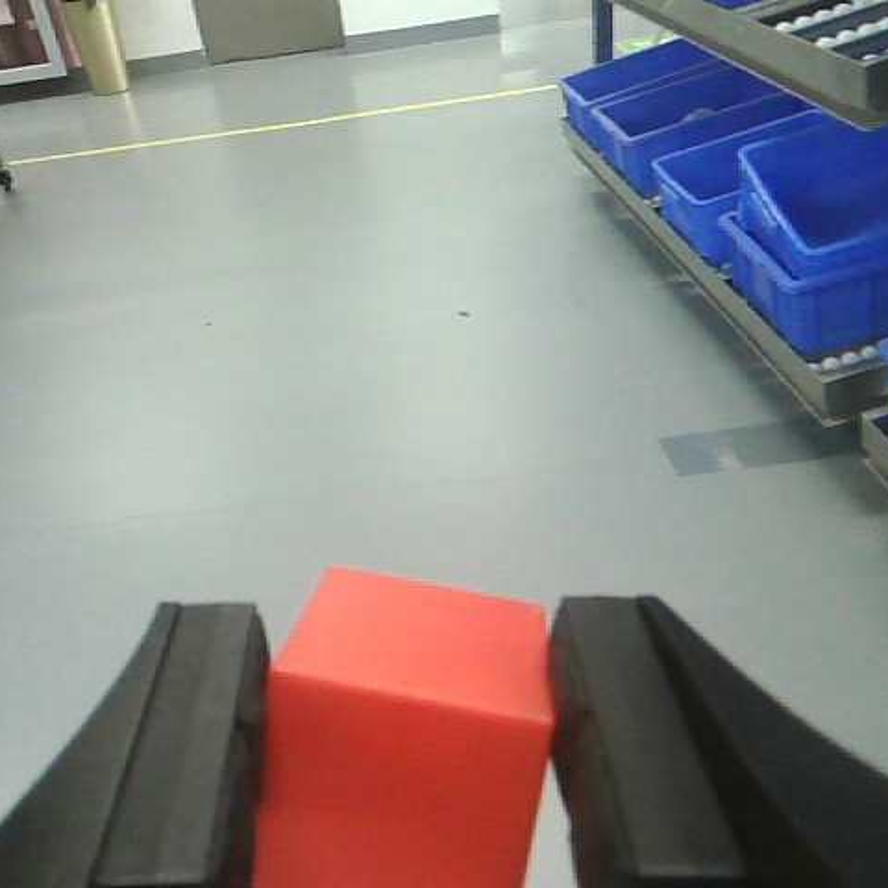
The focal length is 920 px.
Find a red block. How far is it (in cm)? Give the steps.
Position in the image: (402, 729)
Edges: (267, 724), (549, 745)
Span in the image = sqrt((549 - 267)^2 + (745 - 724)^2) = 283 px
True span: about 3.3 cm
Distance from the camera = focal length * true span / span in the image = 920 * 3.3 / 283 = 10.7 cm
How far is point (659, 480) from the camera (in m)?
1.727
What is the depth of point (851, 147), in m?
1.744
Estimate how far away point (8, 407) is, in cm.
227.6
